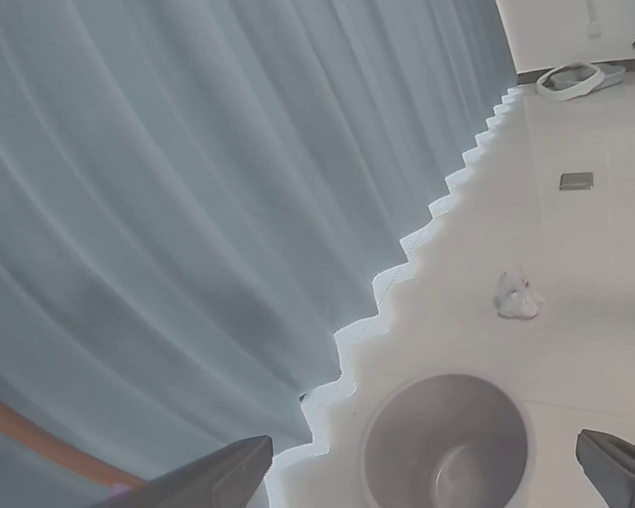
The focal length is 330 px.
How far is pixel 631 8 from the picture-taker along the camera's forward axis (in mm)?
1105

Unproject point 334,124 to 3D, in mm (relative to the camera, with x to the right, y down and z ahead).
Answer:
(32, -318, 793)

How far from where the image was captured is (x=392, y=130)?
0.94 meters

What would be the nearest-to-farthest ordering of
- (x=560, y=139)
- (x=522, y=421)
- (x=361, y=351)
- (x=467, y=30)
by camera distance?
(x=522, y=421), (x=361, y=351), (x=560, y=139), (x=467, y=30)

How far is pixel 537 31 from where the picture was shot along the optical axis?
1586 mm

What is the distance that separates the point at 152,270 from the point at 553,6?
2479 mm

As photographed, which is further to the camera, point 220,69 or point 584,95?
point 584,95

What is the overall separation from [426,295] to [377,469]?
0.57 meters

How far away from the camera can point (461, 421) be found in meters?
0.47

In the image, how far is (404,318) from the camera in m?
0.86

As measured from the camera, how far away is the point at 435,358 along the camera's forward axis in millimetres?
706

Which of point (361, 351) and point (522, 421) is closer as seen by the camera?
point (522, 421)

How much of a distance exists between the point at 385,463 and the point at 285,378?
394 mm

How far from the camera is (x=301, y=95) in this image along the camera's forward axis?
75.8cm

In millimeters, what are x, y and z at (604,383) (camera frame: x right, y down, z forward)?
(517, 243, 418)

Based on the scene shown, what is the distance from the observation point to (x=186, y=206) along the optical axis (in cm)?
54.6

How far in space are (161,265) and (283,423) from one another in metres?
0.39

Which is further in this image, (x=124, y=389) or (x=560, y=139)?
(x=560, y=139)

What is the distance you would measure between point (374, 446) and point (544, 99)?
207.2cm

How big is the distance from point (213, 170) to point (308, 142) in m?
0.26

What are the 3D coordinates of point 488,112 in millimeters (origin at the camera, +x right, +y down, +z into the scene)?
(855, -779, 1497)

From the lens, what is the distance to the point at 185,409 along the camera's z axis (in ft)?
1.98

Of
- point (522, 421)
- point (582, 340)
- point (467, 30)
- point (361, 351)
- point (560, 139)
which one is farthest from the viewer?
point (467, 30)
